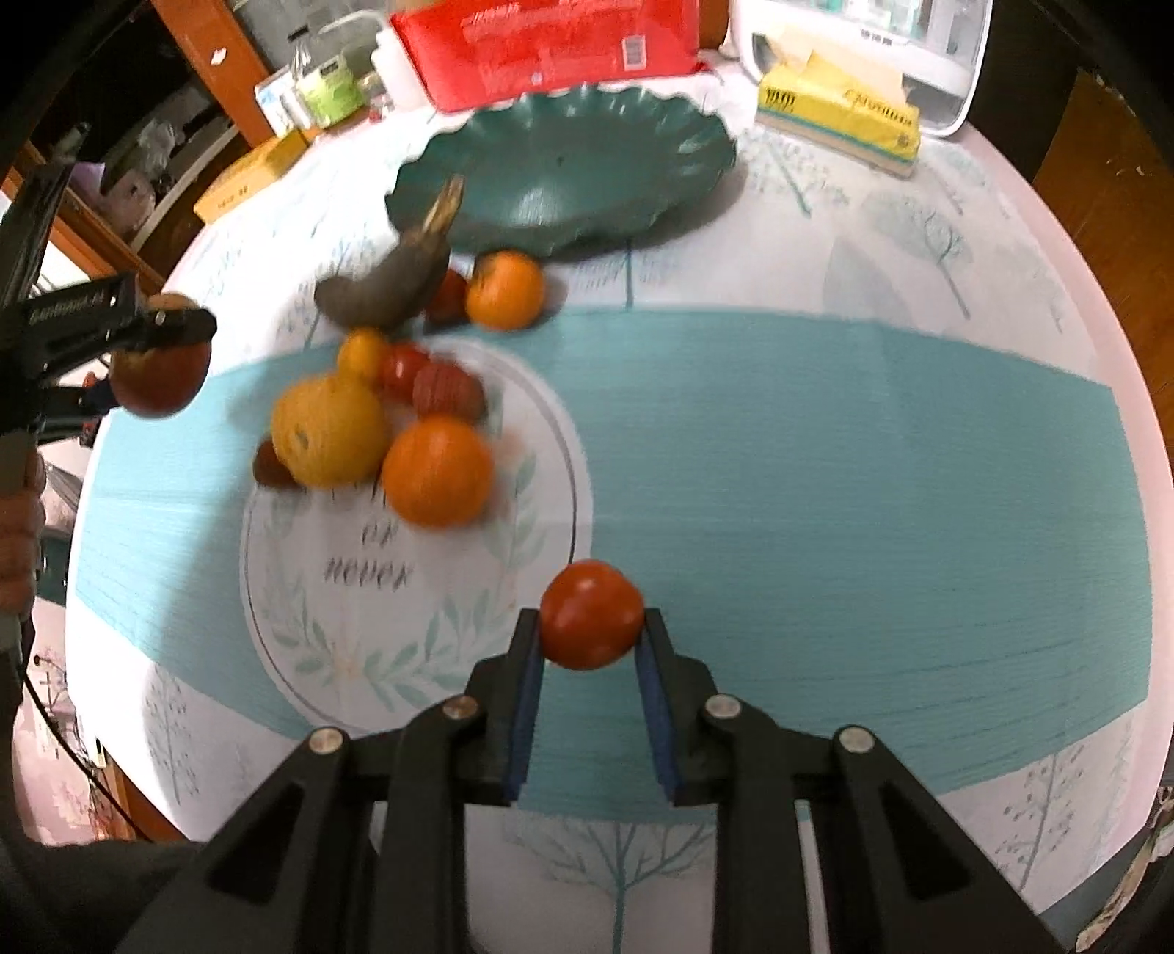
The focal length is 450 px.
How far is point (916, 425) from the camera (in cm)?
17.2
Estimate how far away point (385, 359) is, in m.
0.198
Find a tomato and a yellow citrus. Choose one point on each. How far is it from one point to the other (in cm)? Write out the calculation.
Tomato: pixel (592, 614), depth: about 11.0 cm
Yellow citrus: pixel (329, 428), depth: about 16.5 cm
Difference in the image plane: about 12.6 cm
Depth difference = 16.5 - 11.0 = 5.5 cm
Distance = sqrt(difference in the image plane^2 + depth difference^2) = sqrt(12.6^2 + 5.5^2) = 13.7 cm
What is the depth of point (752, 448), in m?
0.181
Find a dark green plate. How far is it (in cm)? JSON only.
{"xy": [571, 169], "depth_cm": 24.8}
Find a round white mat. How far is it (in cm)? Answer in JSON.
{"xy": [411, 588], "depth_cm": 18.5}
